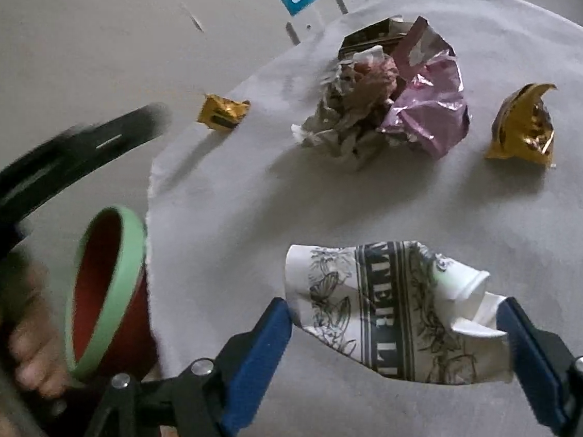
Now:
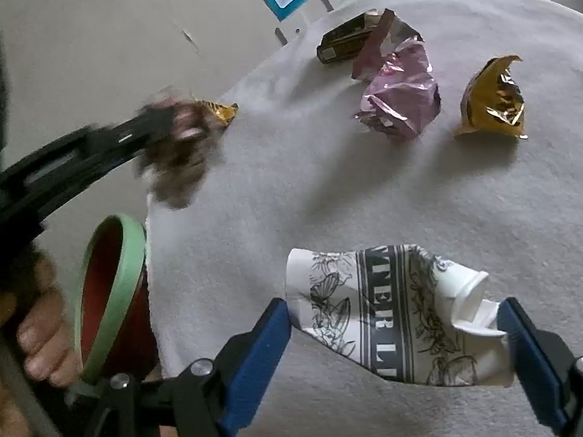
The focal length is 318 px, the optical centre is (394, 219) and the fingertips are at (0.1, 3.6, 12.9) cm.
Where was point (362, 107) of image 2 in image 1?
[389, 120]
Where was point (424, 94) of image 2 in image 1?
[454, 114]
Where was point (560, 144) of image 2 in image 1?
out of view
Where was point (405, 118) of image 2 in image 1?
[432, 136]
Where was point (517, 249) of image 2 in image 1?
[544, 278]
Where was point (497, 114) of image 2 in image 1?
[530, 142]
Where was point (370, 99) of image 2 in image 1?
[400, 114]
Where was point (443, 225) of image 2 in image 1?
[473, 250]
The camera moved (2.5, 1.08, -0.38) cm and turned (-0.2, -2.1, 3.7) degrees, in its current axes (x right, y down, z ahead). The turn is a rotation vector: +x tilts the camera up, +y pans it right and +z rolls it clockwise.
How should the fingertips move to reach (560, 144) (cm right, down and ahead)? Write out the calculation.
Match in image 1: out of view, so can't triangulate
Depth by eye ≈ 18.3 cm
Right of the camera ≈ 10.8 cm
Down from the camera ≈ -5.0 cm
Offset = (right, down, depth) - fingertips = (10.8, -5.0, 18.3) - (0.1, 3.6, 12.9) = (10.7, -8.6, 5.4) cm
Is that point where the fingertips would close? no
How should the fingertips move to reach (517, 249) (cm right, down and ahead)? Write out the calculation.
Match in image 1: (544, 278)
Lens distortion: too large to triangulate
Depth by eye ≈ 16.6 cm
Right of the camera ≈ 6.8 cm
Down from the camera ≈ 1.7 cm
Offset = (right, down, depth) - fingertips = (6.8, 1.7, 16.6) - (0.1, 3.6, 12.9) = (6.7, -1.9, 3.7) cm
Is that point where the fingertips would close? no
